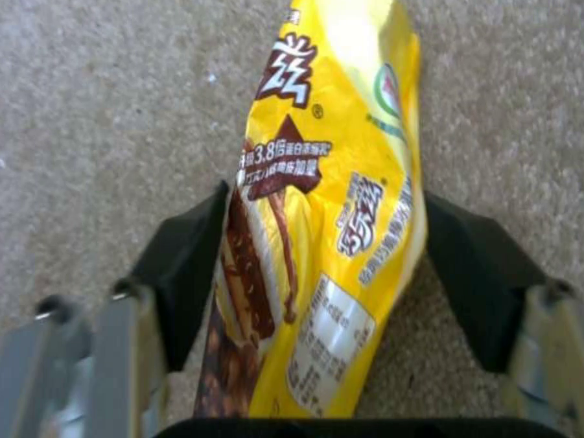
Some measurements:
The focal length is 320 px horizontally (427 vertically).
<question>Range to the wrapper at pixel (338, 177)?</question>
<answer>about 11.0 cm</answer>
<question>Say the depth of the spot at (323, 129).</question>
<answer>about 11.4 cm</answer>
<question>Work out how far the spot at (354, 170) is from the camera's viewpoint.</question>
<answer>about 10.9 cm</answer>
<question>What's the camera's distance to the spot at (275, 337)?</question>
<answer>about 9.9 cm</answer>
